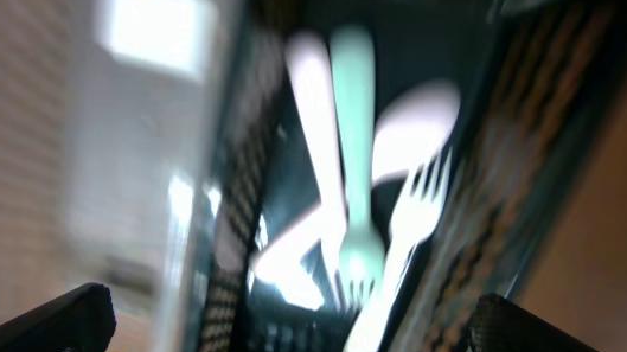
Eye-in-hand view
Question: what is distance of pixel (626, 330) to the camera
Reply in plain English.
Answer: In camera coordinates, pixel (626, 330) has a depth of 25.5 centimetres.

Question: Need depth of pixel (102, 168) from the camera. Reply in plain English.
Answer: From the viewpoint of this photo, pixel (102, 168) is 24.7 centimetres away.

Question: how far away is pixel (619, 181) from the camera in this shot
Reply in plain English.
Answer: The distance from the camera to pixel (619, 181) is 22.7 centimetres.

